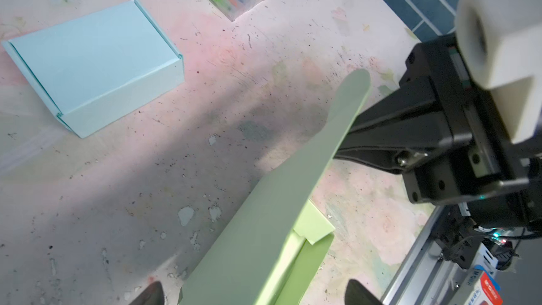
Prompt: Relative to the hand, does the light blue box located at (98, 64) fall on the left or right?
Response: For the light blue box located at (98, 64), it's left.

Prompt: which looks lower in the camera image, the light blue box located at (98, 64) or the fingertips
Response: The fingertips are lower in the camera image.

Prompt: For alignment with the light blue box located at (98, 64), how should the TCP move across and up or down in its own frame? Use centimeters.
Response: The sideways and vertical offset from the gripper's axis to the light blue box located at (98, 64) is 17.5 centimeters left and 8.2 centimeters up.

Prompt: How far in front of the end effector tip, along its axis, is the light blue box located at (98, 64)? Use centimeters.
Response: That'd be 20.7 centimeters.

